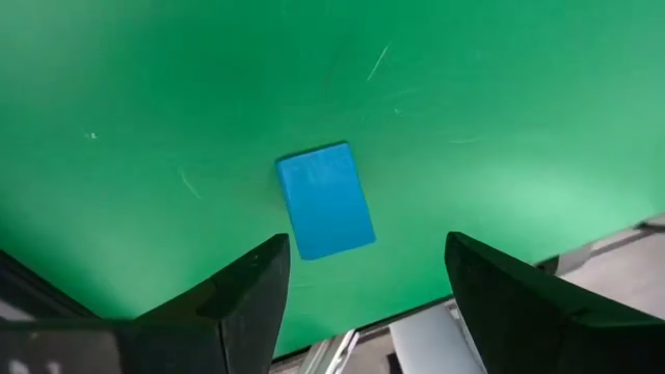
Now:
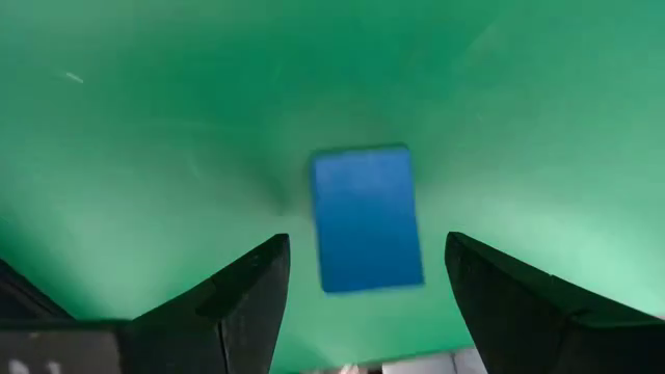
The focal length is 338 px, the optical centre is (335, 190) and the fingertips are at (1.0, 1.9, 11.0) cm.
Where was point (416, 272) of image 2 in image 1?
[370, 235]
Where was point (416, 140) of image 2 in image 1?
[355, 137]
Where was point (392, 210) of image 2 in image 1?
[345, 192]
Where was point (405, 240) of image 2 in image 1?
[359, 213]
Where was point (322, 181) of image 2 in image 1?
[287, 178]
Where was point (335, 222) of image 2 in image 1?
[303, 208]
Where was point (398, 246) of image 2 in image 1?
[354, 219]
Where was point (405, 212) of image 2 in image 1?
[356, 192]
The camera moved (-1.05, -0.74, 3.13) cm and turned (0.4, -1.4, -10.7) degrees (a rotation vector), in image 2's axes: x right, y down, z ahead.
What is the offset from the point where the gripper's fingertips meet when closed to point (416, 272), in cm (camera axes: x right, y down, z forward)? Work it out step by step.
Same point in image 1: (370, 235)
Lens distortion: small
With the camera's turn undone = (370, 235) rotated by (-0.4, 1.4, 10.7) degrees = (369, 244)
Disparity in x = 369 − 416 = -47 px
Pixels from centre = 369 − 335 = 34 px
Depth = (focal length × move right − pixels from centre × move ahead) / disparity = (338 × (-1.05) − 34 × 3.13) / (-47) = (-354.9 − 106.42) / (-47) = -461.32 / (-47) = 9.8 cm
Right of the camera = (x − centre x) × depth / focal length = (416 − 335) × 9.8 / 338 = 2.3 cm
Down from the camera = (y − centre y) × depth / focal length = (272 − 190) × 9.8 / 338 = 2.4 cm
From the fingertips = (right, down, depth) − fingertips = (2.3, 2.4, 9.8) − (1.0, 1.9, 11.0) = (1.3, 0.5, -1.2) cm
If I closed now, would that point be between the fingertips? yes
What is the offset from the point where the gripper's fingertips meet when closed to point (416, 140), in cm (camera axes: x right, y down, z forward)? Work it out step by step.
Same point in image 1: (355, 137)
Lens distortion: small
With the camera's turn undone = (355, 137) rotated by (-0.4, 1.4, 10.7) degrees = (373, 145)
Disparity in x = 373 − 416 = -43 px
Pixels from centre = 373 − 335 = 38 px
Depth = (focal length × move right − pixels from centre × move ahead) / disparity = (338 × (-1.05) − 38 × 3.13) / (-43) = (-354.9 − 118.94) / (-43) = -473.84 / (-43) = 11.0 cm
Right of the camera = (x − centre x) × depth / focal length = (416 − 335) × 11.0 / 338 = 2.6 cm
Down from the camera = (y − centre y) × depth / focal length = (140 − 190) × 11.0 / 338 = -1.6 cm
From the fingertips = (right, down, depth) − fingertips = (2.6, -1.6, 11.0) − (1.0, 1.9, 11.0) = (1.6, -3.5, 0.0) cm
If I closed now, would that point be between the fingertips? no
